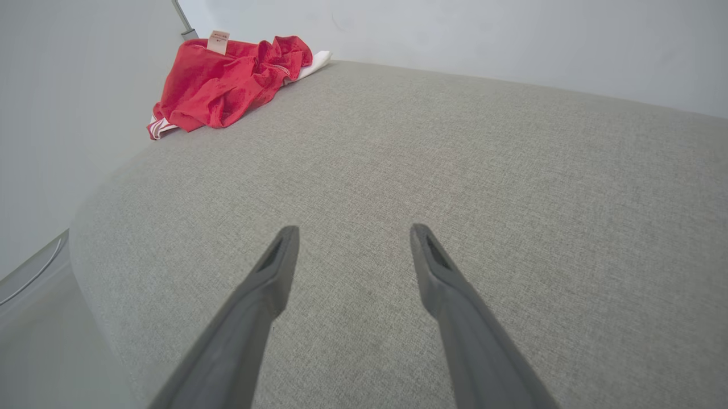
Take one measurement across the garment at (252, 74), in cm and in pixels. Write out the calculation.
True size: about 22.6 cm
Opposite edges: (163, 91), (311, 64)
Size in pixels = sqrt((311 - 163)^2 + (91 - 64)^2) = 150 px
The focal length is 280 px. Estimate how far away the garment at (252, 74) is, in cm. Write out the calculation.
Distance from the camera = focal length * true size / size in pixels = 280 * 22.6 / 150 = 42.2 cm
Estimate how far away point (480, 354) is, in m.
0.06
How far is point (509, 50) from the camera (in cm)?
45.1
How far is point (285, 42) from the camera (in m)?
0.44
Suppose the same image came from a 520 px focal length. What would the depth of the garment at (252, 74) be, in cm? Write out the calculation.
Distance from the camera = focal length * true size / size in pixels = 520 * 22.6 / 150 = 78.3 cm
